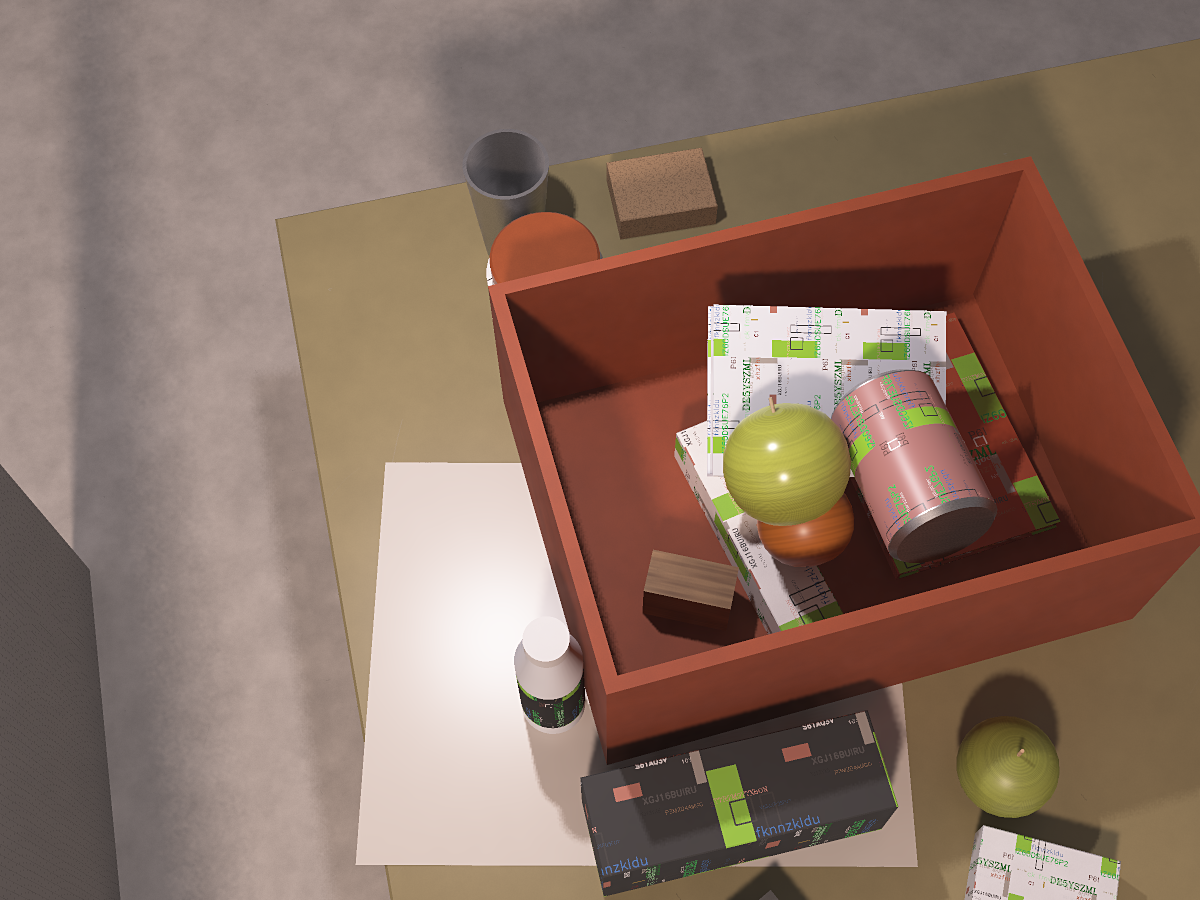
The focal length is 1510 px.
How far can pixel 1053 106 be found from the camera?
131.2cm

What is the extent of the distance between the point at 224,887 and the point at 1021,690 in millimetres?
950

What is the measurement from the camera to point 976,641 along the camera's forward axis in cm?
104.0

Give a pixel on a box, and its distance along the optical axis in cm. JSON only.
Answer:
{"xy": [661, 193], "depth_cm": 124.2}

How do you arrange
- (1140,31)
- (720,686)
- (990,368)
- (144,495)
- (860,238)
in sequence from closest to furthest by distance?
(720,686)
(860,238)
(990,368)
(144,495)
(1140,31)

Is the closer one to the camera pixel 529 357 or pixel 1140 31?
pixel 529 357

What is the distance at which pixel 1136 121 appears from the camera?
1.305 metres

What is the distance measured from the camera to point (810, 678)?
39.59 inches

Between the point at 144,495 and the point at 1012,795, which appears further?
the point at 144,495

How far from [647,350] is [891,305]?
20.5 cm

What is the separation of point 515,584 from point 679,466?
0.156 metres

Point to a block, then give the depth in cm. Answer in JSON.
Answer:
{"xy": [689, 590], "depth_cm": 106.6}

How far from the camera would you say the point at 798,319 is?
104.0 cm

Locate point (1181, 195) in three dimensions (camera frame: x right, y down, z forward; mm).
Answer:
(489, -214, 1271)

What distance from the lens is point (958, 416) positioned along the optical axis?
1.164 meters

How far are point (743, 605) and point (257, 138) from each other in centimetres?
125.0

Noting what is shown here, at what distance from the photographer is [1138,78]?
4.348 feet

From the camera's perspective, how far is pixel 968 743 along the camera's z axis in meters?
1.021

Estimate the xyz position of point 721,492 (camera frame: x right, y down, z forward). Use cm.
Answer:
(8.9, 3.1, 110.5)
